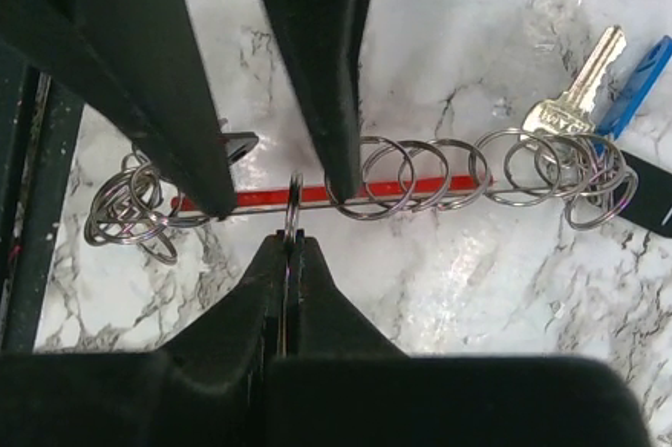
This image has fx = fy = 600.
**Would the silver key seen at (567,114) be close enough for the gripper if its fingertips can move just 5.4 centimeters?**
no

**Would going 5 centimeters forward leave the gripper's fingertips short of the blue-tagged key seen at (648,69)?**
yes

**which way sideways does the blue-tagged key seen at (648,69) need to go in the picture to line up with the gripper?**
left

